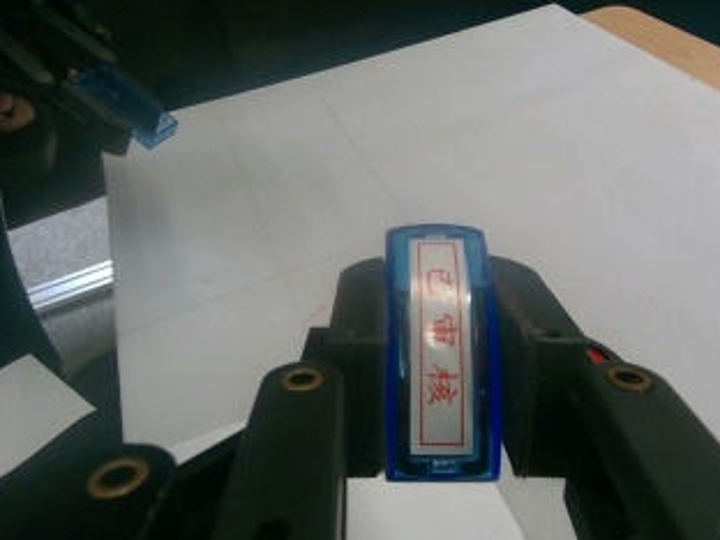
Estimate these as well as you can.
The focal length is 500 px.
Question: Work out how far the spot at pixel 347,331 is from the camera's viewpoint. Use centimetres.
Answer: roughly 7.9 centimetres

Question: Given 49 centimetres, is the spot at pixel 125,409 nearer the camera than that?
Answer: yes

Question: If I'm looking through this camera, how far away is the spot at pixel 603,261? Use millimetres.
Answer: roughly 299 millimetres

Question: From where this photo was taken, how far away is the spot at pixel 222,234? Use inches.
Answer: roughly 14.3 inches

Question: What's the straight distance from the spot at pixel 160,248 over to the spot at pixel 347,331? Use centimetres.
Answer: roughly 31.5 centimetres

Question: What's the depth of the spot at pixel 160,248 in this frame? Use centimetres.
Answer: roughly 36.1 centimetres

